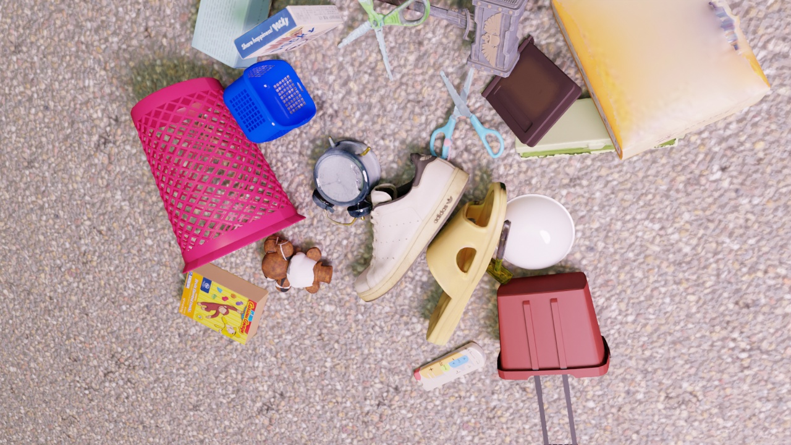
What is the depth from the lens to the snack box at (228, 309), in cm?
93.8
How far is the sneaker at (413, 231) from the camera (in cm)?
78.0
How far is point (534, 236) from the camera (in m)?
0.74
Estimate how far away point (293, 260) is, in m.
0.83
